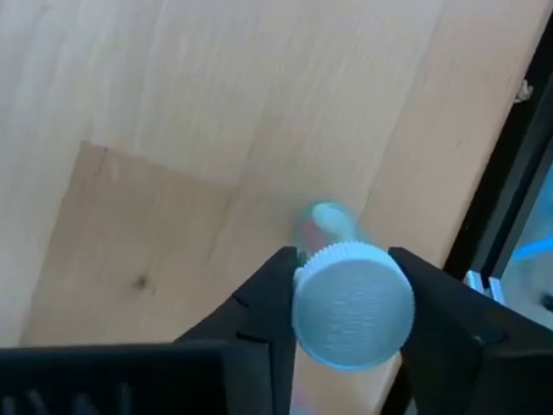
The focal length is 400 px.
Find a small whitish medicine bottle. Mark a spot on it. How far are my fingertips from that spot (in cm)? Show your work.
Where the fingertips would meet: at (344, 267), depth ≈ 11.0 cm
Small whitish medicine bottle: at (354, 300), depth ≈ 8.0 cm
Ahead = object depth - fingertip depth = 8.0 - 11.0 = -3.0 cm
Right of the fingertips ≈ -0.1 cm
Down from the fingertips ≈ 0.2 cm
Total distance = √(ahead² + right² + down²) = √((-3.0)² + (-0.1)² + 0.2²) = 3.0 cm
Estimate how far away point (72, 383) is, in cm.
3.5
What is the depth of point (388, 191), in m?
0.15
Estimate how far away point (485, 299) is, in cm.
7.3
